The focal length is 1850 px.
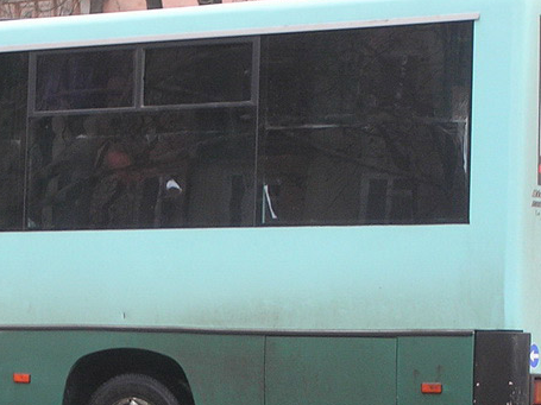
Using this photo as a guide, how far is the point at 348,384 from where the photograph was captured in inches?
403

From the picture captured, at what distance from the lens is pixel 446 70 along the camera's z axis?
1005cm

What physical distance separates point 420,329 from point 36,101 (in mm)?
2898

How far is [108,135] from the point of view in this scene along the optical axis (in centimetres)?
1107

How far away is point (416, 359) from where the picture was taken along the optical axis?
32.9 feet

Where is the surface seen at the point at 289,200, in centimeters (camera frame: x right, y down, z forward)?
(11, -1, 1047)

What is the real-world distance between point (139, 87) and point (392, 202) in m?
1.79

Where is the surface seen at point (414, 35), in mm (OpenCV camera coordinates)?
(778, -909, 10144)

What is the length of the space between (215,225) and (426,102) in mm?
1453

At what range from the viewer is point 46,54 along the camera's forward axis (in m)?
11.3

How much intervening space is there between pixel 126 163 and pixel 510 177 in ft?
7.98

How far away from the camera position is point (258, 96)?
10.6 metres

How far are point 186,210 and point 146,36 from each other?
1073mm

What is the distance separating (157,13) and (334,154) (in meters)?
1.44

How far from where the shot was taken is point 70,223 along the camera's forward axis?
11.2 m

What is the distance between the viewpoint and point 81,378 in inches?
443

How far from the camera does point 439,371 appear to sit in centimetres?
996

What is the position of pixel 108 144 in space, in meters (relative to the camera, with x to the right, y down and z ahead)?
(-0.97, -0.35, 11.06)
